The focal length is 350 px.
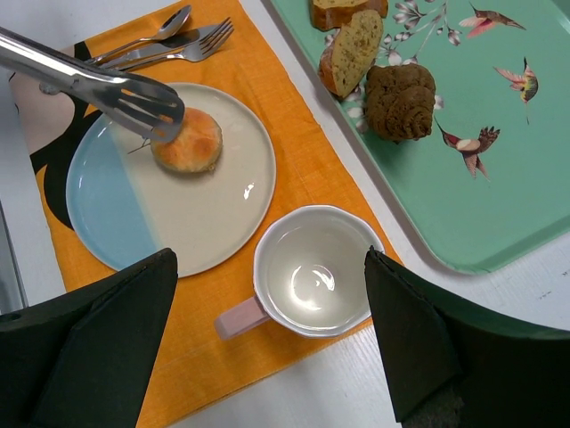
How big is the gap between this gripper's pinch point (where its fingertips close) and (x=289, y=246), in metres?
0.082

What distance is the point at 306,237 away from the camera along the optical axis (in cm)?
23.4

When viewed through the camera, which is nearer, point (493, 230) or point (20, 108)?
point (493, 230)

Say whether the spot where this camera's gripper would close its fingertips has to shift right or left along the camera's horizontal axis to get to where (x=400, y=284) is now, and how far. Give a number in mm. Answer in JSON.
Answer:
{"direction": "right", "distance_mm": 41}

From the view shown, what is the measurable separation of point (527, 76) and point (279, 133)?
0.272 m

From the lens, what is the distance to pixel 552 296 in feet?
0.985

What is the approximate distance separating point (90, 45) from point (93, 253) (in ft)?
0.848

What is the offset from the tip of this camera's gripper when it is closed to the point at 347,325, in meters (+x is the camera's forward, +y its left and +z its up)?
(0.054, -0.043, -0.046)

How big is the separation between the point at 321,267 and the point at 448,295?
0.497 ft

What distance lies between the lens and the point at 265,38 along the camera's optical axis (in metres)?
0.397

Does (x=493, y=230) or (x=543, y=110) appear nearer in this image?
(x=493, y=230)

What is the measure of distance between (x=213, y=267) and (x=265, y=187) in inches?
3.55

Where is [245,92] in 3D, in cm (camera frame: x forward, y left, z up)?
(37.4, 4.3, 13.7)

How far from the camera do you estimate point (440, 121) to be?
356 mm

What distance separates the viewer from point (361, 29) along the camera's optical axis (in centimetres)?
34.3

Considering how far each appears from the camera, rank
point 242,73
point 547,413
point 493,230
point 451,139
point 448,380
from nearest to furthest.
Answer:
point 547,413, point 448,380, point 493,230, point 451,139, point 242,73

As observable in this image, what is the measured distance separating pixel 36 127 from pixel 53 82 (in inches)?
5.49

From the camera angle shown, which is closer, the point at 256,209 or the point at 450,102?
the point at 256,209

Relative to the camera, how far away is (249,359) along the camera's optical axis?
0.294 metres

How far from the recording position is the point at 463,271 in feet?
1.001

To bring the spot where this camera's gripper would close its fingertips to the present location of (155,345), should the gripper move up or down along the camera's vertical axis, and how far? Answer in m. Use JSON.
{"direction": "down", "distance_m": 0.029}

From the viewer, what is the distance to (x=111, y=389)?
0.093 meters

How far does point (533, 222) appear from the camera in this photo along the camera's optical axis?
0.320 meters

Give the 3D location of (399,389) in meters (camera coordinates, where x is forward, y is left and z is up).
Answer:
(0.107, -0.035, -0.052)

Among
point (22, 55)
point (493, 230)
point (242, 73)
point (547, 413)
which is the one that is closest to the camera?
point (547, 413)

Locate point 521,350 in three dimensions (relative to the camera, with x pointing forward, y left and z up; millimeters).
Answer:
(53, -36, -20)
